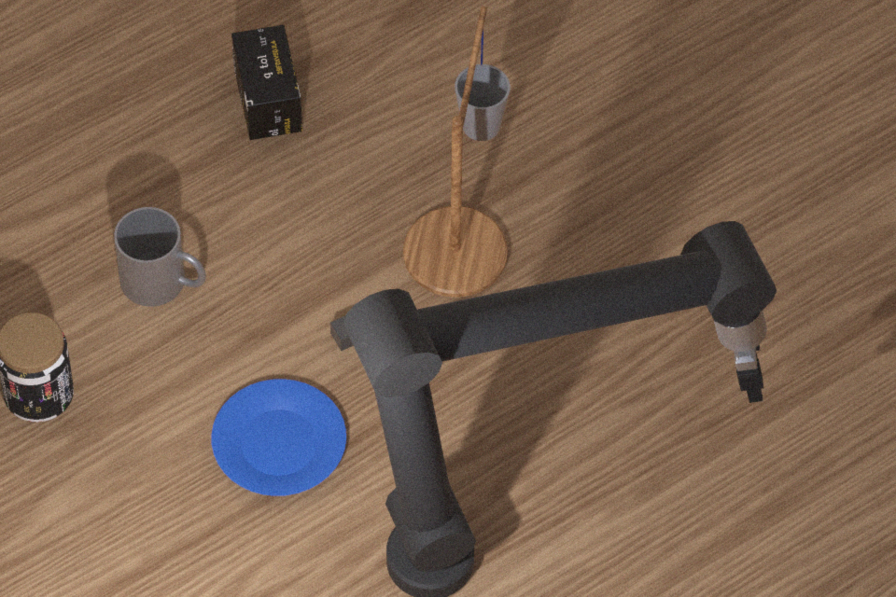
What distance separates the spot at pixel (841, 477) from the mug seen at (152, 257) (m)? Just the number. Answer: 0.92
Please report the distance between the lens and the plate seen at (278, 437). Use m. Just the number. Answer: 4.67
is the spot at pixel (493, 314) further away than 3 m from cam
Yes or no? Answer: yes
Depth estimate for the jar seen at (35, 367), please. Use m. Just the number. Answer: 4.58
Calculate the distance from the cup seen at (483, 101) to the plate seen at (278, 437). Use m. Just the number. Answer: 0.51
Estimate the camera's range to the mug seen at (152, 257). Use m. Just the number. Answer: 4.81
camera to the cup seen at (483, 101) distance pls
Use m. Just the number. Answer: 4.79
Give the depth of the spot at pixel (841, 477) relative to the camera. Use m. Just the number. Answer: 4.65
